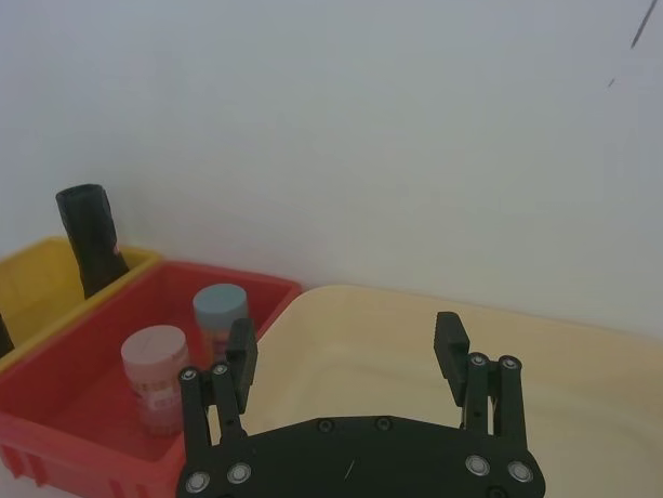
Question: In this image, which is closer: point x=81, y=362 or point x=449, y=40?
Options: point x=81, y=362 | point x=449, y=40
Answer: point x=449, y=40

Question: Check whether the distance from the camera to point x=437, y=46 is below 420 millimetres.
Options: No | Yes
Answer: Yes

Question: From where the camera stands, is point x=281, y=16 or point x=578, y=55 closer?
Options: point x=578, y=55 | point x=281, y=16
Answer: point x=578, y=55

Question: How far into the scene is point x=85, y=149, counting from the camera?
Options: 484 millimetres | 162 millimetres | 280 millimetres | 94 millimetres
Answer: 484 millimetres

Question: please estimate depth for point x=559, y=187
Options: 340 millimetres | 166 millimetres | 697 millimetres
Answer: 340 millimetres

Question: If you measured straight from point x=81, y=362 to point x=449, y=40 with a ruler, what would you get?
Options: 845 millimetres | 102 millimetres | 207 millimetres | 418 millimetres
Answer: 418 millimetres

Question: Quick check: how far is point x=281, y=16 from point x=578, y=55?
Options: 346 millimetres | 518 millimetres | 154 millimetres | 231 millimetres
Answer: 231 millimetres

